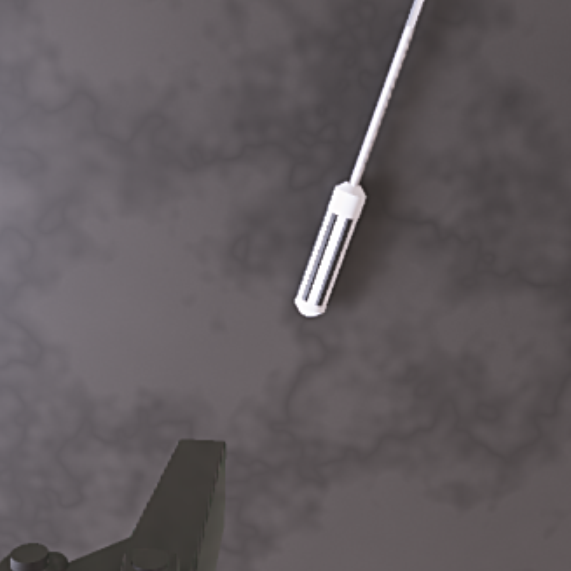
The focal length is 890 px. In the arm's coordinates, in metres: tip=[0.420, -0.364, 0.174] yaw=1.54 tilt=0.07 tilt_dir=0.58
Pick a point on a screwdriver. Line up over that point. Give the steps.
Screwdriver: pixel (348, 199)
Spot straight below the gripper: (358, 255)
Gap right in the image ≈ -0.005 m
Gap up in the image ≈ 0.021 m
Image right, in the arm's axes = (cos(yaw), sin(yaw)) = (cos(1.54), sin(1.54)) = (0.031, 1.000)
Image up, in the arm's axes = (-sin(yaw), cos(yaw)) = (-1.000, 0.031)
Move = gap right × image right + gap up × image up = -0.005 × (0.031, 1.000) + 0.021 × (-1.000, 0.031) = (-0.021, -0.004) m
Goal = tip + move = (0.420, -0.364) + (-0.021, -0.004) = (0.399, -0.368) m
Length of the move = √((-0.021)² + (-0.004)²) = 0.021 m
Lined up before the move (within 0.02 m)? 0.021 ≥ 0.02, so no
